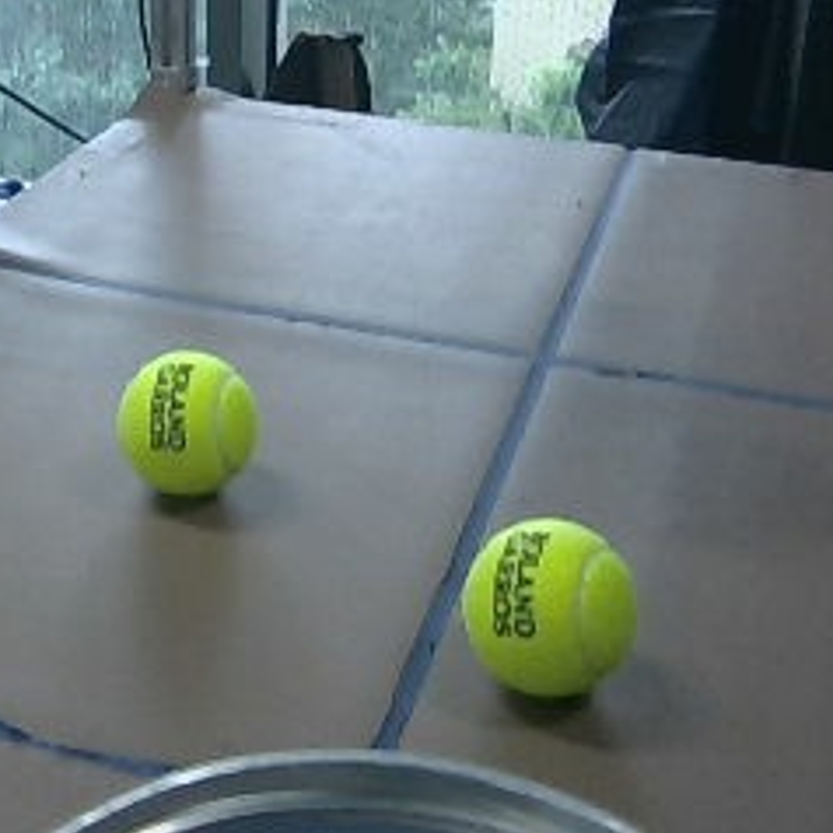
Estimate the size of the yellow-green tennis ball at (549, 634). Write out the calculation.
Physical span ≈ 7.0 cm
Edges: (549, 519), (549, 698)
Span in the image = 698 - 519 = 179 px
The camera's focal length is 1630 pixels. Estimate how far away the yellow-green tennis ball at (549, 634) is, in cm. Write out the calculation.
Distance from the camera = focal length · physical span / span in the image = 1630 · 7.0 / 179 = 63.7 cm
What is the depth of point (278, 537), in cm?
77.2
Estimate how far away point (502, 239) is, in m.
1.137
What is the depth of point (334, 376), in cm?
93.3
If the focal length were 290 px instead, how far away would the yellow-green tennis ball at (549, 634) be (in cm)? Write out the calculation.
Distance from the camera = focal length · physical span / span in the image = 290 · 7.0 / 179 = 11.3 cm
